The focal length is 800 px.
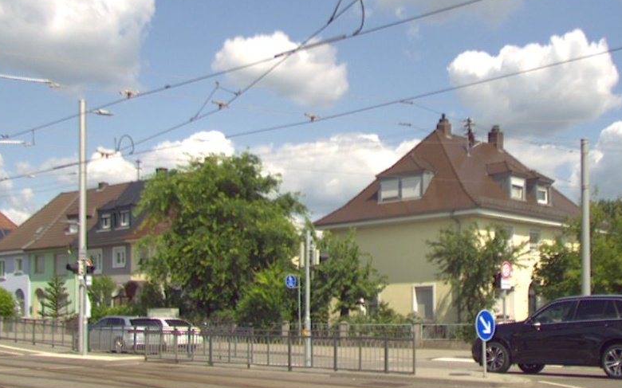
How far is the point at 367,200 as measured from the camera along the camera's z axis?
139ft

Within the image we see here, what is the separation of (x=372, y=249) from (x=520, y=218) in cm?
753

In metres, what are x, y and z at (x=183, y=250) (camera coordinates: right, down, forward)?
(-6.65, 2.88, 41.72)

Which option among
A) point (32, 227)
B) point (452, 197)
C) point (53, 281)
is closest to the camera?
point (452, 197)

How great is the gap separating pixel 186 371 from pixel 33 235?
47528mm

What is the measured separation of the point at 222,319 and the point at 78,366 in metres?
17.6

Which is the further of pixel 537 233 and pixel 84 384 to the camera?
pixel 537 233

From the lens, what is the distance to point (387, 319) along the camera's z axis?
113ft

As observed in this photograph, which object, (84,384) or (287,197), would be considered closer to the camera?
(84,384)

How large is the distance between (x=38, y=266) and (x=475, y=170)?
35056 millimetres

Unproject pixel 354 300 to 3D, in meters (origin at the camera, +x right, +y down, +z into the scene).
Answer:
(1.99, 4.69, 35.82)

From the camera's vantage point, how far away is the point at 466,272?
33.9m

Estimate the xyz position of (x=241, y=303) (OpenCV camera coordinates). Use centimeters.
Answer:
(-339, 518, 3838)

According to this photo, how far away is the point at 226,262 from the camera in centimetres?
3965

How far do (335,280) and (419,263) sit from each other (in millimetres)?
5066

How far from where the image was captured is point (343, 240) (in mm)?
42327

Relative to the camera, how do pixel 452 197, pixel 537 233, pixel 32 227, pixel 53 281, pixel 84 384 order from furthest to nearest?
pixel 32 227
pixel 53 281
pixel 537 233
pixel 452 197
pixel 84 384

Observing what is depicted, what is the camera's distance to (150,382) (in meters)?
16.6

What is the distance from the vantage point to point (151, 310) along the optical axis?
140 ft

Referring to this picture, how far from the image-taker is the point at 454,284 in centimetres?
3317

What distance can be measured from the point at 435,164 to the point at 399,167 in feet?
5.85

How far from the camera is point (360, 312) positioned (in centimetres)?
3539
